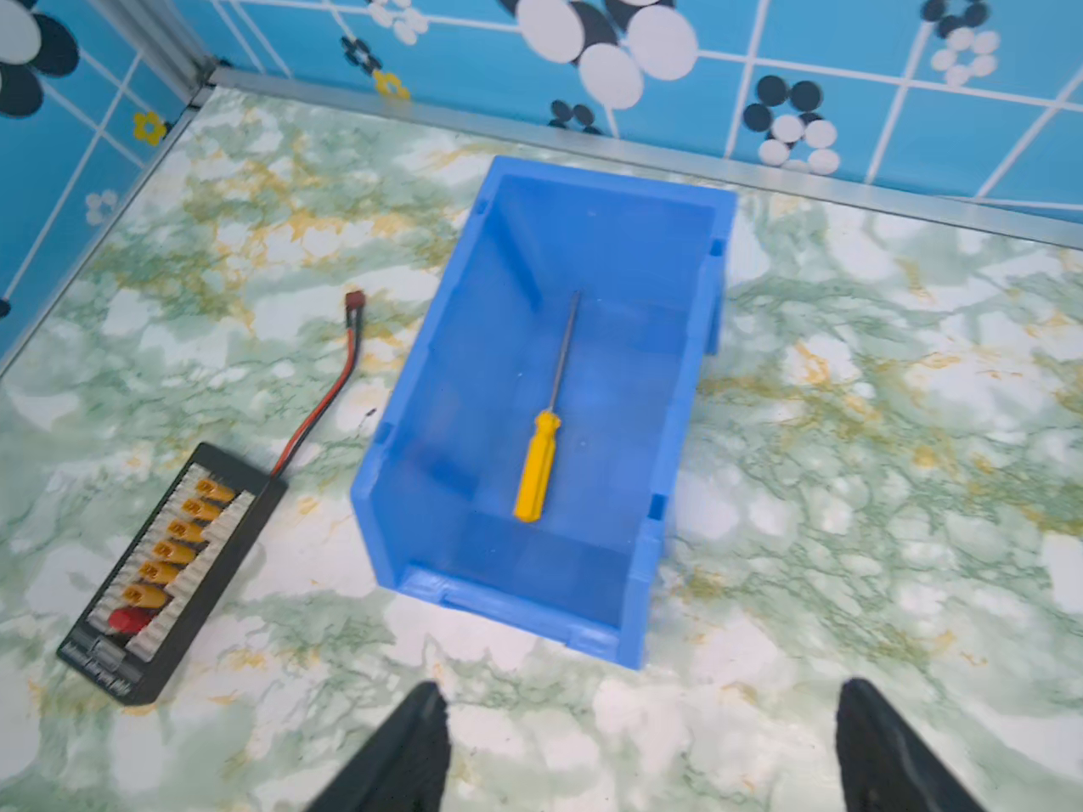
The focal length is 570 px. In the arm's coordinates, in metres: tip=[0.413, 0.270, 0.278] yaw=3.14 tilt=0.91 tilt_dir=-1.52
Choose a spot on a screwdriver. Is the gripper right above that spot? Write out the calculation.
Screwdriver: pixel (544, 446)
Spot straight below the gripper: (637, 694)
Error right in the picture ≈ -0.058 m
Error up in the picture ≈ 0.138 m
Picture right, in the arm's axes = (cos(yaw), sin(yaw)) = (cos(3.14), sin(3.14)) = (-1.000, 0.002)
Picture up, in the arm's axes = (-sin(yaw), cos(yaw)) = (-0.002, -1.000)
Move = error right * picture right + error up * picture up = -0.058 * (-1.000, 0.002) + 0.138 * (-0.002, -1.000) = (0.058, -0.138) m
New position = tip + move = (0.413, 0.270) + (0.058, -0.138) = (0.471, 0.132) m
Distance to move = sqrt(0.058^2 + (-0.138)^2) = 0.150 m
Lined up (within 0.02 m)? 0.150 >= 0.02, so no
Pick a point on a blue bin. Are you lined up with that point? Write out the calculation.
Blue bin: pixel (411, 435)
Spot straight below the gripper: (637, 694)
Error right in the picture ≈ -0.115 m
Error up in the picture ≈ 0.116 m
Picture right, in the arm's axes = (cos(yaw), sin(yaw)) = (cos(3.14), sin(3.14)) = (-1.000, 0.002)
Picture up, in the arm's axes = (-sin(yaw), cos(yaw)) = (-0.002, -1.000)
Move = error right * picture right + error up * picture up = -0.115 * (-1.000, 0.002) + 0.116 * (-0.002, -1.000) = (0.115, -0.116) m
New position = tip + move = (0.413, 0.270) + (0.115, -0.116) = (0.528, 0.154) m
Distance to move = sqrt(0.115^2 + (-0.116)^2) = 0.163 m
Lined up (within 0.02 m)? 0.163 >= 0.02, so no
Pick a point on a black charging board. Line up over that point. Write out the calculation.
Black charging board: pixel (172, 568)
Spot straight below the gripper: (637, 694)
Error right in the picture ≈ -0.305 m
Error up in the picture ≈ 0.067 m
Picture right, in the arm's axes = (cos(yaw), sin(yaw)) = (cos(3.14), sin(3.14)) = (-1.000, 0.002)
Picture up, in the arm's axes = (-sin(yaw), cos(yaw)) = (-0.002, -1.000)
Move = error right * picture right + error up * picture up = -0.305 * (-1.000, 0.002) + 0.067 * (-0.002, -1.000) = (0.305, -0.068) m
New position = tip + move = (0.413, 0.270) + (0.305, -0.068) = (0.718, 0.202) m
Distance to move = sqrt(0.305^2 + (-0.068)^2) = 0.312 m
Lined up before moving (within 0.02 m)? 0.312 >= 0.02, so no
